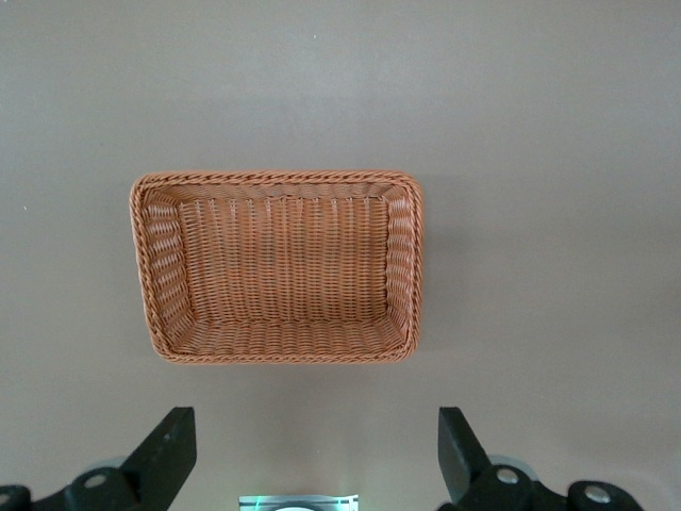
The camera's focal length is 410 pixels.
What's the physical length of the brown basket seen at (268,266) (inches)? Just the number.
13.4

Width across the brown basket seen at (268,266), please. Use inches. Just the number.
9.5

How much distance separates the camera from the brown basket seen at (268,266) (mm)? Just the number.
560

